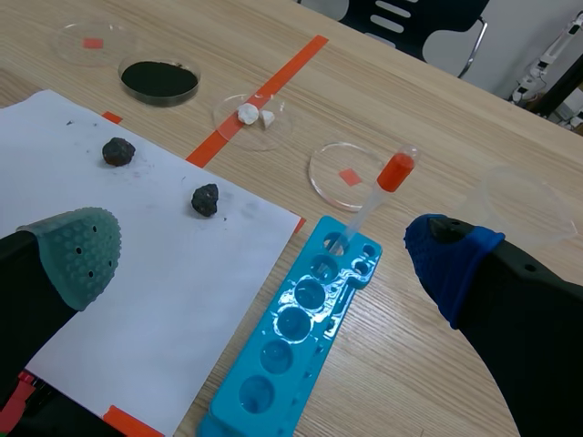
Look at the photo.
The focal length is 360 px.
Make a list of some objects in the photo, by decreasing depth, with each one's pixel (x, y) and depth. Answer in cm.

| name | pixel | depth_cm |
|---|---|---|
| clear petri dish | [97, 43] | 41.5 |
| clear plastic cup | [514, 202] | 41.5 |
| petri dish with black powder | [153, 78] | 39.6 |
| white chunk | [268, 117] | 38.8 |
| white chunk | [248, 114] | 38.4 |
| clear petri dish | [255, 137] | 38.2 |
| clear petri dish | [344, 174] | 37.9 |
| black rock | [117, 152] | 31.8 |
| black rock | [204, 200] | 30.5 |
| white paper sheet | [199, 248] | 29.8 |
| blue test tube rack | [266, 391] | 23.1 |
| plastic pipette | [403, 162] | 18.6 |

